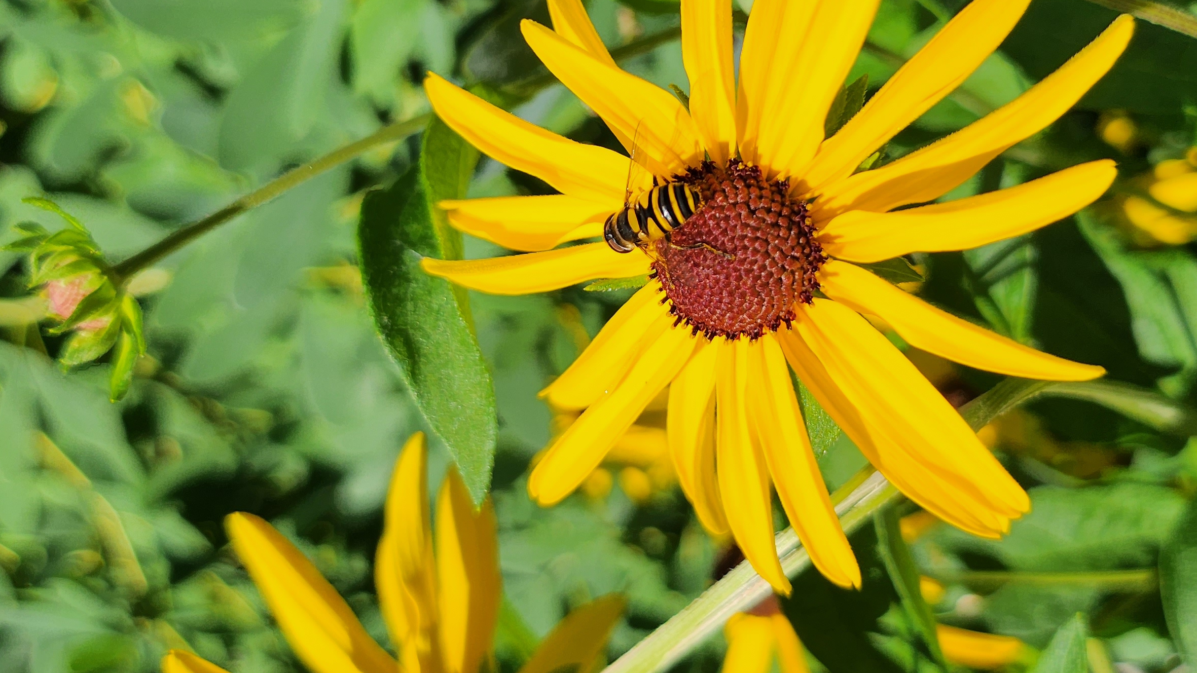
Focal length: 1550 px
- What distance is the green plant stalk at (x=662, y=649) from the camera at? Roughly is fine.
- 14 cm
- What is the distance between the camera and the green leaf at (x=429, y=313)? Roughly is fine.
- 14 cm
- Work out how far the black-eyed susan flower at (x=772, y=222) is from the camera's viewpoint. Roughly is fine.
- 15 cm
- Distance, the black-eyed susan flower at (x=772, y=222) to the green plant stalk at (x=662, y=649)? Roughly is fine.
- 4 cm
